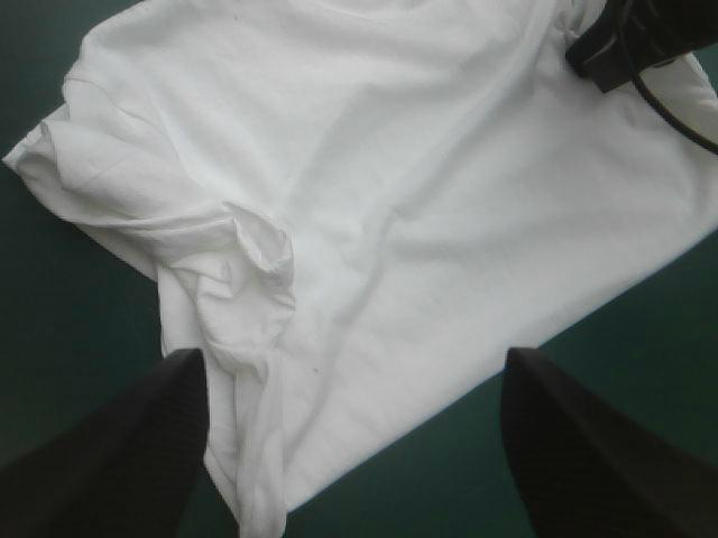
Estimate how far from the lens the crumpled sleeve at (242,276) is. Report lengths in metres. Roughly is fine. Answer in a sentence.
The camera is separated from the crumpled sleeve at (242,276) by 0.31 metres.
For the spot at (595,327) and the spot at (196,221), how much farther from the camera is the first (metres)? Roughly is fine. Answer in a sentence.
Along the depth axis, the spot at (595,327) lies beyond the spot at (196,221) by 0.05 metres.
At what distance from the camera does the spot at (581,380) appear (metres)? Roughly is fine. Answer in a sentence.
From where the picture was taken, the spot at (581,380) is about 0.35 metres away.
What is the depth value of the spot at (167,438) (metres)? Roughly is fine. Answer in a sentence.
The estimated depth of the spot at (167,438) from the camera is 0.10 metres.
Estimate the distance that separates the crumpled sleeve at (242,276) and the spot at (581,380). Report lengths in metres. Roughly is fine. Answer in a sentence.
The real-world distance between the crumpled sleeve at (242,276) and the spot at (581,380) is approximately 0.22 metres.
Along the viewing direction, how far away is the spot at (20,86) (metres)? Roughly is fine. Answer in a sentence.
From where the picture was taken, the spot at (20,86) is about 0.31 metres away.
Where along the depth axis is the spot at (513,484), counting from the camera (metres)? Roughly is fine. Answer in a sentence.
Looking through the camera, the spot at (513,484) is about 0.33 metres away.
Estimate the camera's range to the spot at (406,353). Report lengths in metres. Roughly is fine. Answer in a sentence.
The spot at (406,353) lies at roughly 0.33 metres from the camera.
